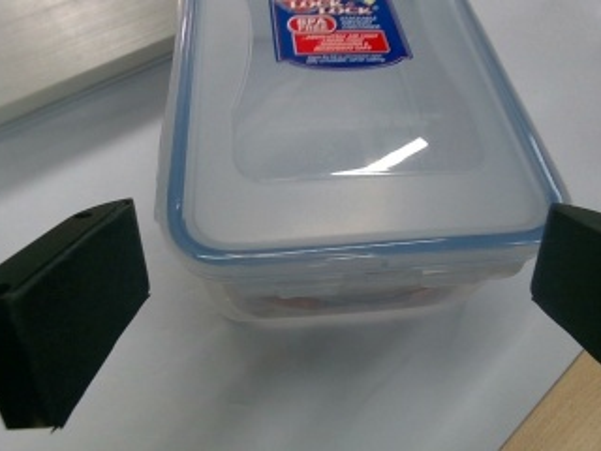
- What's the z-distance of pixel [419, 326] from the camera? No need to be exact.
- The camera is 17 cm from pixel [419, 326].
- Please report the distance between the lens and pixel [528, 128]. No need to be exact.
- I'd say 14 cm.
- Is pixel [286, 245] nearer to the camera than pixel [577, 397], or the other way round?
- Pixel [286, 245] is closer.
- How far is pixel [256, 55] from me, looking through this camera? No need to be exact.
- About 15 cm from the camera.
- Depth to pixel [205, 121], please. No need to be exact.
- Maybe 13 cm.
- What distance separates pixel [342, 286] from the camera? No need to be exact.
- It's about 12 cm away.
